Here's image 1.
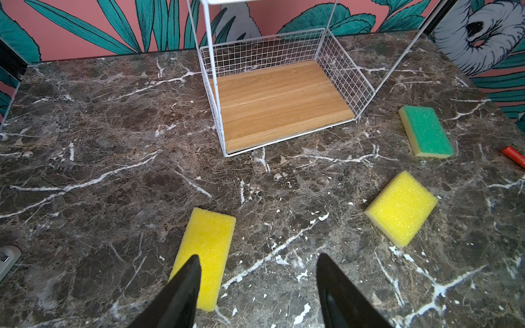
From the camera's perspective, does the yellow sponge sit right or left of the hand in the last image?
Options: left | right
right
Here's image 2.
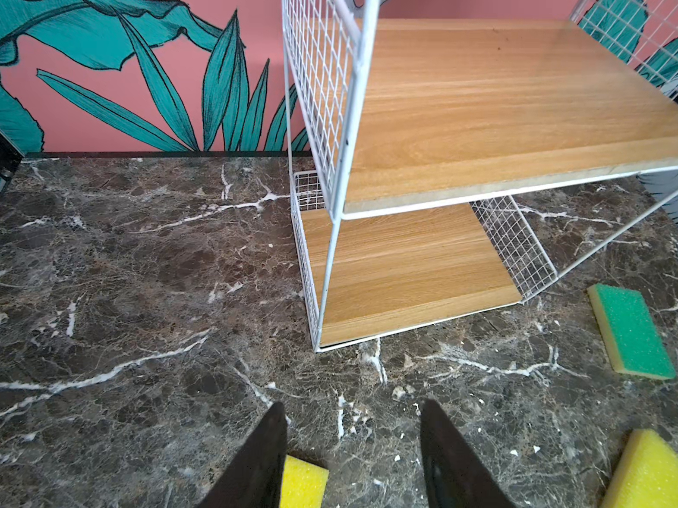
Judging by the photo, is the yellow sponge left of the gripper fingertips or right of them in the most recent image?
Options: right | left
right
